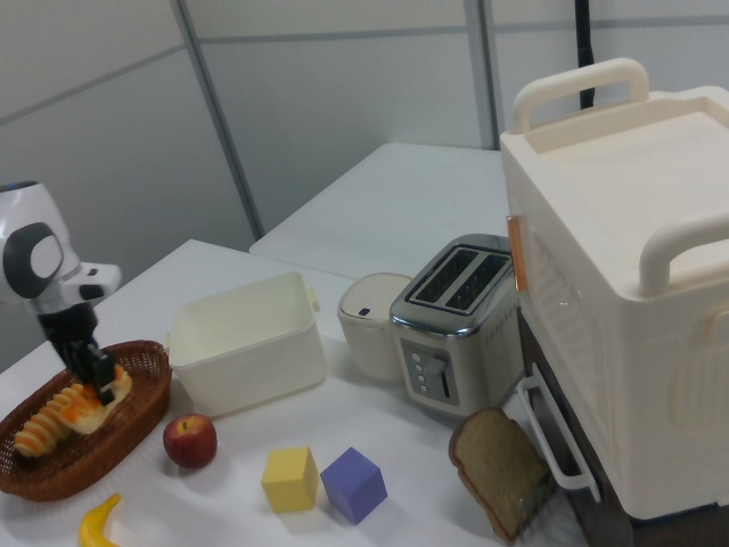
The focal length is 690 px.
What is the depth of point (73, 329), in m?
0.995
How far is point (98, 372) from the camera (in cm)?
101.5
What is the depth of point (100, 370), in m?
1.013
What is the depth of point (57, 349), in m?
1.075
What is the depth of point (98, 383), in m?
1.035
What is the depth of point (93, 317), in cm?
102.5
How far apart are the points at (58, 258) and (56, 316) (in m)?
0.115
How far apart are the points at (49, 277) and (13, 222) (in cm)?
8.1
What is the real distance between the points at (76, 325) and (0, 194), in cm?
21.2
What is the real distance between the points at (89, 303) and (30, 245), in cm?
17.7
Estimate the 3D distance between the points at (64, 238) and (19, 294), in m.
0.125
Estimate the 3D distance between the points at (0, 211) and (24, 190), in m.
0.041
